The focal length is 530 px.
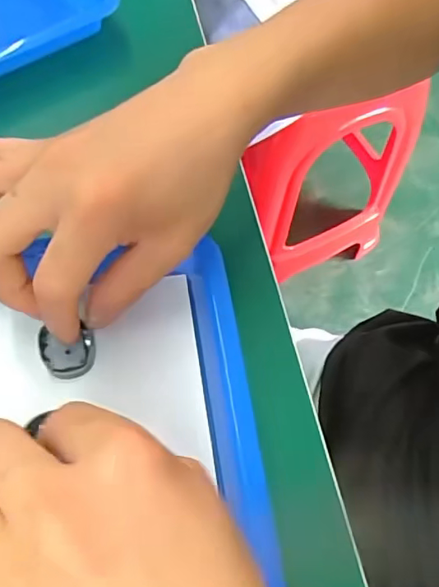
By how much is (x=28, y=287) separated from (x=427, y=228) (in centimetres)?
114.1

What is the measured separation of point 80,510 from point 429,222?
1226mm

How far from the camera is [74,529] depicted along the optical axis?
0.441 feet

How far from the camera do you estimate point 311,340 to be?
0.487m

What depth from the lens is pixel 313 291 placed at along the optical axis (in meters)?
1.150

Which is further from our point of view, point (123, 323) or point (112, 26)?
point (112, 26)

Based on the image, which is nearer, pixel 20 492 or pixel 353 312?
pixel 20 492

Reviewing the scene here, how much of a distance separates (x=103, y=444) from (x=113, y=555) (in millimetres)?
29

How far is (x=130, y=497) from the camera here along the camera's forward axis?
0.139 metres

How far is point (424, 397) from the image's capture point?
1.214 ft

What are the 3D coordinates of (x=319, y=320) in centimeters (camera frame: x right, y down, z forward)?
(20.8, 6.1, 114.1)

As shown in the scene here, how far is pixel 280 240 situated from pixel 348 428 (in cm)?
61.7

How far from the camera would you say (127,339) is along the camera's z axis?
263 mm

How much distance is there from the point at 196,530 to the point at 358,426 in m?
0.266

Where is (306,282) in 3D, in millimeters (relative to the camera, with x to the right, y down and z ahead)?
(183, -19, 1160)

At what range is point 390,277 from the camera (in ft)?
3.830

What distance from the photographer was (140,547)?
0.137 metres

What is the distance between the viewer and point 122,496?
0.139 metres

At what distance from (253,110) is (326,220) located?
3.527 ft

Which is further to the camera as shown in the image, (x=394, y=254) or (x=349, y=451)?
(x=394, y=254)

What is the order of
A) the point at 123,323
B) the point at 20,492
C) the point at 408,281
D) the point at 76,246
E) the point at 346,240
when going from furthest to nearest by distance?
the point at 408,281 → the point at 346,240 → the point at 123,323 → the point at 76,246 → the point at 20,492

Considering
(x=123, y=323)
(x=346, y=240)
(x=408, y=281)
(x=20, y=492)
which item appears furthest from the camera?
(x=408, y=281)

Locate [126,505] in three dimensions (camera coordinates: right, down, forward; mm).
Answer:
(-25, 57, 138)
